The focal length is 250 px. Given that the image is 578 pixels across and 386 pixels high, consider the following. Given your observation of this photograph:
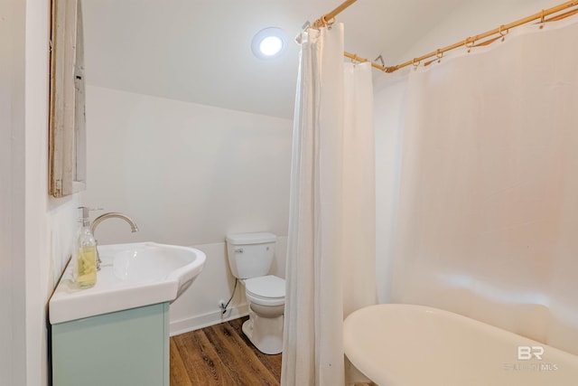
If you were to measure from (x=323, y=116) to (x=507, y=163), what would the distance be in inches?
35.4

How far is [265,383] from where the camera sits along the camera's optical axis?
5.11 ft

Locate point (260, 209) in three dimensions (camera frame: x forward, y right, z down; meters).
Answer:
(2.33, -0.26, 0.15)

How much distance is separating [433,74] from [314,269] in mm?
1300

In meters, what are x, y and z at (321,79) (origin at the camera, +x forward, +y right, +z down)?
(1.15, 0.15, -0.51)

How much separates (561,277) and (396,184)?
88 cm

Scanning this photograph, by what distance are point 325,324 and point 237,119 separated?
1.59m

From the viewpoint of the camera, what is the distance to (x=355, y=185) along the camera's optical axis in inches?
56.9

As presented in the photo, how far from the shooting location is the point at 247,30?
148cm

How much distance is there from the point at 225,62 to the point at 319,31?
0.71m

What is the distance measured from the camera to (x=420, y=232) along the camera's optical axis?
4.95ft

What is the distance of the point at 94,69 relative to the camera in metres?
1.45

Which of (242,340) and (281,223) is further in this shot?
(281,223)

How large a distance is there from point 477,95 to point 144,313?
5.78 ft

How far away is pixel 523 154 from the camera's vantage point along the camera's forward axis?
1.16 m

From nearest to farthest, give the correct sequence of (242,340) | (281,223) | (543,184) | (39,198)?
1. (39,198)
2. (543,184)
3. (242,340)
4. (281,223)

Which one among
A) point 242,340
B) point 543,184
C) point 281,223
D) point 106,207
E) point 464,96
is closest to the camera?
point 543,184

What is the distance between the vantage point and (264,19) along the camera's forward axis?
4.75ft

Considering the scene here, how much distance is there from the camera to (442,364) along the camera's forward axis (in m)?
1.29

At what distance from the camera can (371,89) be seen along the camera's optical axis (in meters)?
1.49

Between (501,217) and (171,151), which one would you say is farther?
(171,151)

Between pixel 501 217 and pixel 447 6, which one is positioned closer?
pixel 501 217

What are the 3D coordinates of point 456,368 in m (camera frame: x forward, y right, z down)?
(1.27, 0.83, 0.87)
